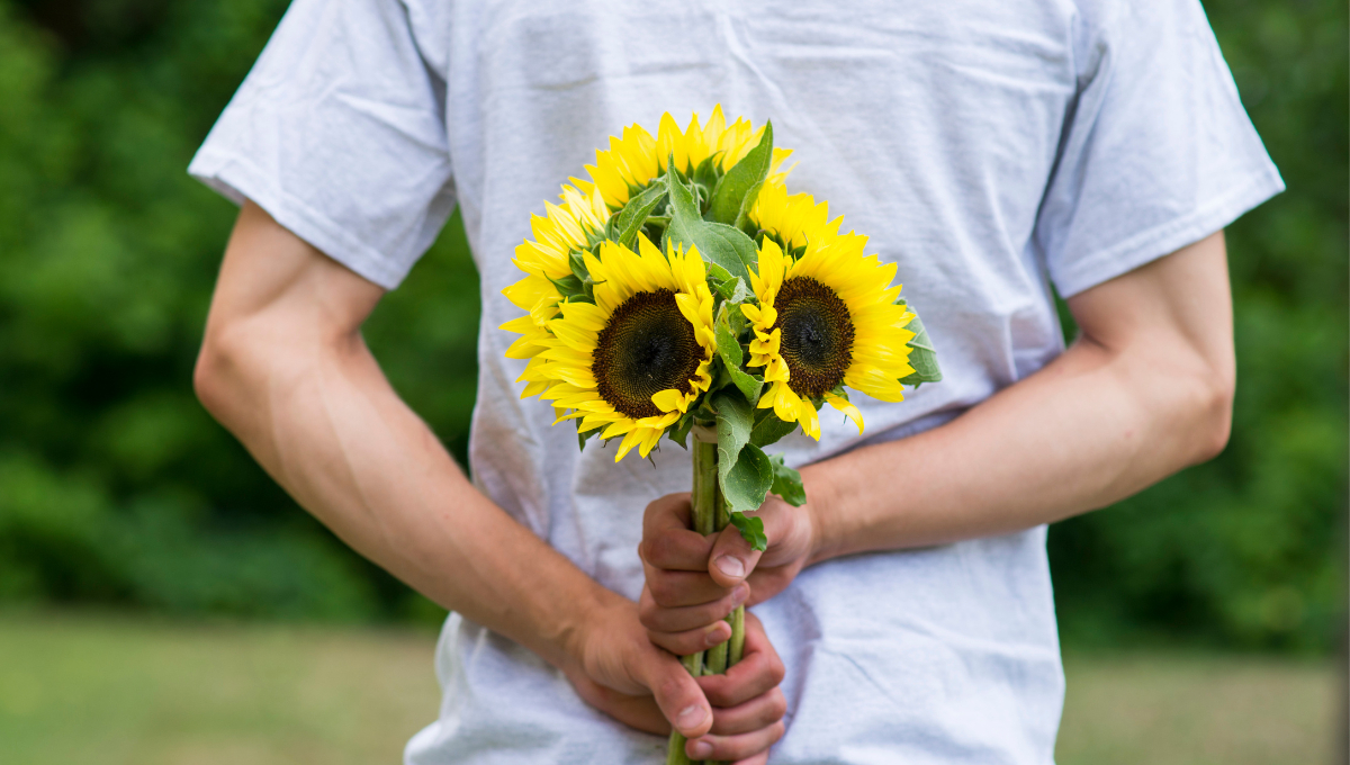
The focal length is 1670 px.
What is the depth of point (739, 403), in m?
0.883
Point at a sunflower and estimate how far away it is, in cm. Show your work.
Pixel: (630, 344)
Edges: (595, 428), (671, 250)
Size in the image = √((671 - 595)² + (428 - 250)²) = 194 px
Actual size ≈ 10.3 cm
Depth = focal length · actual size / size in the image = 1670 · 10.3 / 194 = 88.7 cm
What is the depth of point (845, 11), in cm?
104.8
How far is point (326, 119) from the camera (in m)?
1.088
